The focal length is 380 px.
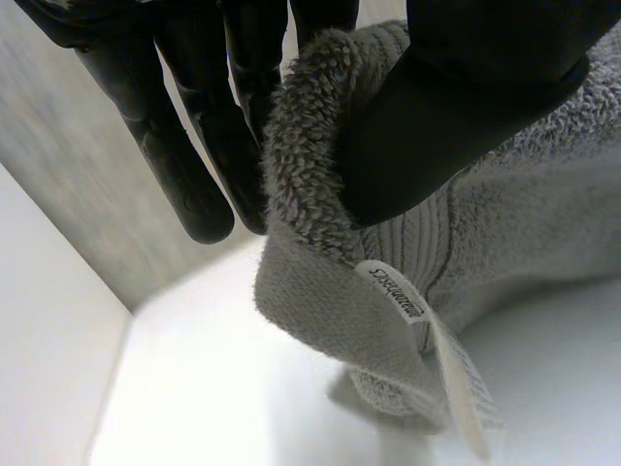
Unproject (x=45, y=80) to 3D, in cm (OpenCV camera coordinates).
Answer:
(-42.9, -25.2, 60.7)

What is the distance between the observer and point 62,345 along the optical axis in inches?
20.78

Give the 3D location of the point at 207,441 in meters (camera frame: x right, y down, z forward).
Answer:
(-0.108, 0.212, 0.391)

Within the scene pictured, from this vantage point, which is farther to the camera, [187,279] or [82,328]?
[187,279]

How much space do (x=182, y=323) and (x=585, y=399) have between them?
1.813ft

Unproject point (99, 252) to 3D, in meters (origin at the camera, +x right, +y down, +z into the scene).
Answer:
(-0.403, 0.032, 0.719)

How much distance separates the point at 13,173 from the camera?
0.640m

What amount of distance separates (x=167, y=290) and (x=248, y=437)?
0.477 meters

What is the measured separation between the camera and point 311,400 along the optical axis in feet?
1.228

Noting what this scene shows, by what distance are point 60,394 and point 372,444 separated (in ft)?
1.332

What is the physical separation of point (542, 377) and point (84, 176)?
28.47 inches

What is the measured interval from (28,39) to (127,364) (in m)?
0.531

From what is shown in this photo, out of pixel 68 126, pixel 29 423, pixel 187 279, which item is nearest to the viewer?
pixel 29 423

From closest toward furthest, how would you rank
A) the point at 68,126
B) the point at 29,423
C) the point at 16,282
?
the point at 29,423 < the point at 16,282 < the point at 68,126

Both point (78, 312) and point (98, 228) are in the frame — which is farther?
point (98, 228)

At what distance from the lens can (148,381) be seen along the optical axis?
537mm

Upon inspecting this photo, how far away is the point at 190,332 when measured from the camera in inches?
23.60

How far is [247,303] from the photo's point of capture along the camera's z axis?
0.595 m

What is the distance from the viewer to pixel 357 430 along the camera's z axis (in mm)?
325

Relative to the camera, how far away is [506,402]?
27.8cm

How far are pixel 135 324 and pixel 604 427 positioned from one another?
71.2 cm

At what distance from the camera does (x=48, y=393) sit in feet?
1.515

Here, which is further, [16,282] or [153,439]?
[16,282]
